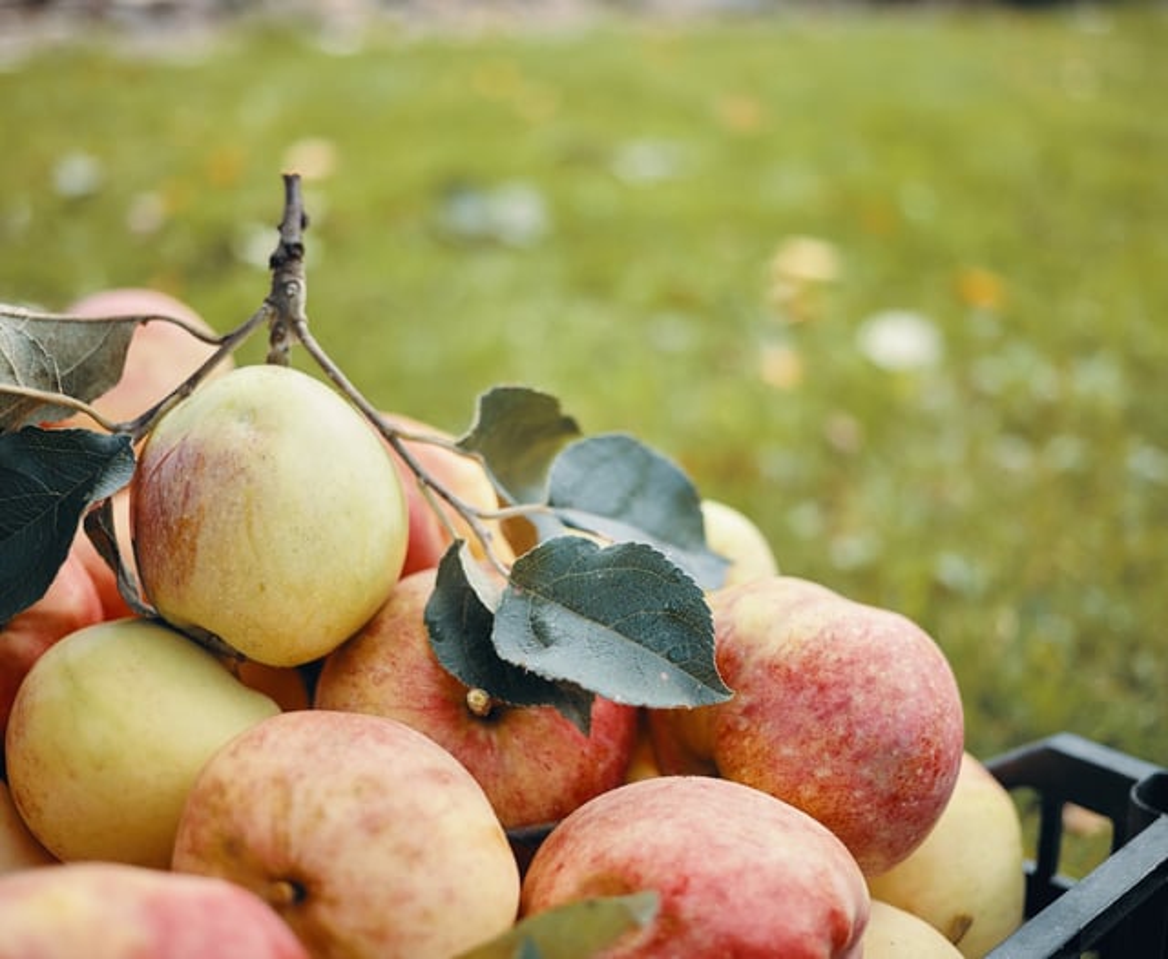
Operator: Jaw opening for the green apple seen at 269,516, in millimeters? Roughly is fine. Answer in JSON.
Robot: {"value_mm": 70}
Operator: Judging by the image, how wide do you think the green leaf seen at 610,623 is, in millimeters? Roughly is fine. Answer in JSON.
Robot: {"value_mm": 37}
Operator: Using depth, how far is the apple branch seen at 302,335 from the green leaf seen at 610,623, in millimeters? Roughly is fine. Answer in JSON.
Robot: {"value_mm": 110}
